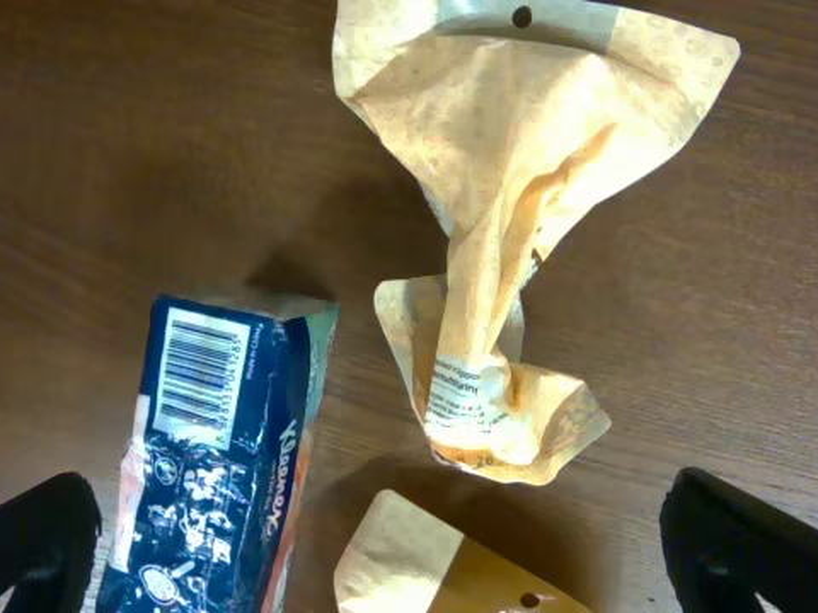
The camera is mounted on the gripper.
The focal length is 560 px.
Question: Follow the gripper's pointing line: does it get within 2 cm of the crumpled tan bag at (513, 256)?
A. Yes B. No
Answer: B

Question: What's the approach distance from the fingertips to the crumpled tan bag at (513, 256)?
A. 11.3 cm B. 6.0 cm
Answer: A

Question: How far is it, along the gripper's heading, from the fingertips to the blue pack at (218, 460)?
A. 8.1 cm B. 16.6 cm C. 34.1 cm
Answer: A

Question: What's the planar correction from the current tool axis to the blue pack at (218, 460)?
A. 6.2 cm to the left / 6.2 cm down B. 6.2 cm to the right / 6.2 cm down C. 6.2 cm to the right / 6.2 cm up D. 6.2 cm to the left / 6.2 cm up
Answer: A

